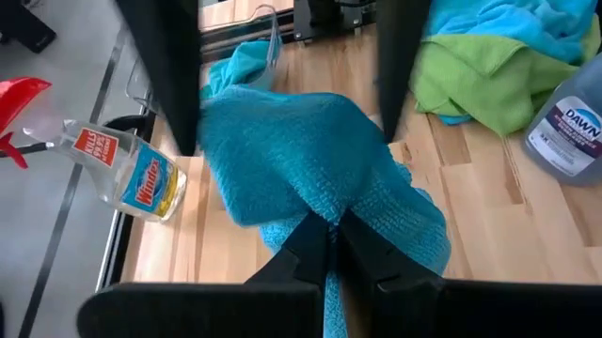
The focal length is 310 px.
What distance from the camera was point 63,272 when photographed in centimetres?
158.9

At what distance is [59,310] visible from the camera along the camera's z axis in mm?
1501

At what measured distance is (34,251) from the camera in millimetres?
1711

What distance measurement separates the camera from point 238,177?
10.7 cm

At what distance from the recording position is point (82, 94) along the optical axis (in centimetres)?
224.8

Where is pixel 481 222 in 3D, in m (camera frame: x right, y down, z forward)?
(0.225, 0.064, 0.381)

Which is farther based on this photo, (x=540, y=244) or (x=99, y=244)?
(x=99, y=244)

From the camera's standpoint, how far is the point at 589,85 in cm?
29.0

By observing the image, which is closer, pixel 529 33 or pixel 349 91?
pixel 529 33

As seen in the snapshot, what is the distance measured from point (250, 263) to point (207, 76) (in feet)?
1.28

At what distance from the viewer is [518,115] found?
397 millimetres

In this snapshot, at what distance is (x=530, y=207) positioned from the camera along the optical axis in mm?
373

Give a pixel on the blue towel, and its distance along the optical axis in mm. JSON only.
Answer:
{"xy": [320, 201], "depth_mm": 99}

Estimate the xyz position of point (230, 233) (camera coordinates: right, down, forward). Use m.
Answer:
(-0.110, 0.095, 0.466)

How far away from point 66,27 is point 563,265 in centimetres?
372.9

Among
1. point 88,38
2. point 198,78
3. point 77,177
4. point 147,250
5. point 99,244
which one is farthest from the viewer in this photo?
point 88,38

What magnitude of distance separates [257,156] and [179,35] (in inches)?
1.75

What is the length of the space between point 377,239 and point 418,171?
380 millimetres
